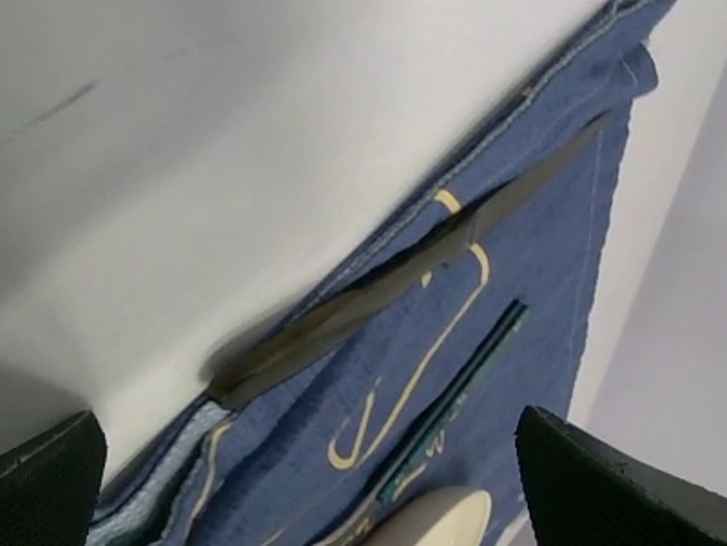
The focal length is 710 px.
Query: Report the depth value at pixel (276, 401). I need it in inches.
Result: 7.7 inches
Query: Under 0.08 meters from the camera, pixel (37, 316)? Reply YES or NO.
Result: NO
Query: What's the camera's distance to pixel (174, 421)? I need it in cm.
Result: 16.8 centimeters
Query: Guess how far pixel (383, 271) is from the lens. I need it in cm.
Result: 20.9 centimeters
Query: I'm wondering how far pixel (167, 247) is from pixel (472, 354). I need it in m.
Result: 0.202 meters
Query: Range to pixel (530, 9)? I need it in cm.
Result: 21.2 centimeters
